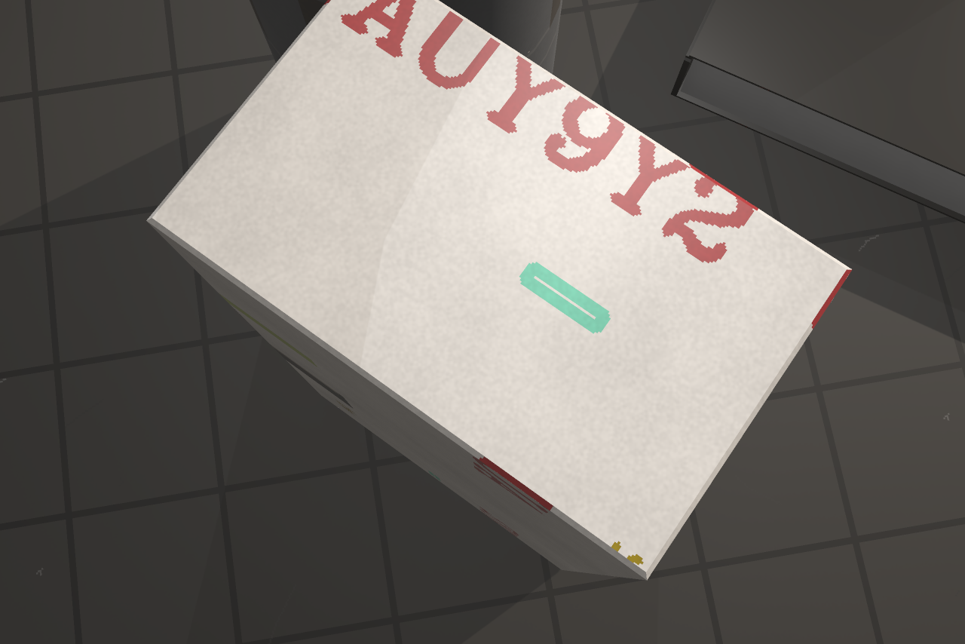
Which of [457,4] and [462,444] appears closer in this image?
[462,444]

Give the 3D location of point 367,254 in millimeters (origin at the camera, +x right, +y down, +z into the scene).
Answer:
(-17, -10, 159)

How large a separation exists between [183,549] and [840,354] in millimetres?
213

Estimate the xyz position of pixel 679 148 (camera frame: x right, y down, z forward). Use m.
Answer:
(0.065, -0.058, 0.349)

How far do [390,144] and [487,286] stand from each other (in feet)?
0.089

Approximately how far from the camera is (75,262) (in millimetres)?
341

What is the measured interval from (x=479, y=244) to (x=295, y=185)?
3.0cm

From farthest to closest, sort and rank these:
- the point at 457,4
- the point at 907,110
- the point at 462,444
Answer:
the point at 907,110
the point at 457,4
the point at 462,444

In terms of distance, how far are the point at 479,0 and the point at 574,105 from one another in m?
0.051

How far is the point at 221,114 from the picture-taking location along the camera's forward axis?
0.352m

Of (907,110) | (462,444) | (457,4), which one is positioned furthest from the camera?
(907,110)

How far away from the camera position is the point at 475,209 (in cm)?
16.0

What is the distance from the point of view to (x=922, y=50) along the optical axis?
1.065 ft

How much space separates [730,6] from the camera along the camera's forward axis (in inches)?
12.92

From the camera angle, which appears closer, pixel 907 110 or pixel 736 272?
pixel 736 272

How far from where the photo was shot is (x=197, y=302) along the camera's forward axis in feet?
1.107

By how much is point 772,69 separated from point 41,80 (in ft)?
0.789

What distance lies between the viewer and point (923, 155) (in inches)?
12.47

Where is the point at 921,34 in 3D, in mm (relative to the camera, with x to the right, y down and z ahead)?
(136, -89, 326)

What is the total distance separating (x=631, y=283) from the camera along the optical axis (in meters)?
0.157

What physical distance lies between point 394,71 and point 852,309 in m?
0.219

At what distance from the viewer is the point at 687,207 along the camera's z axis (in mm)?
160
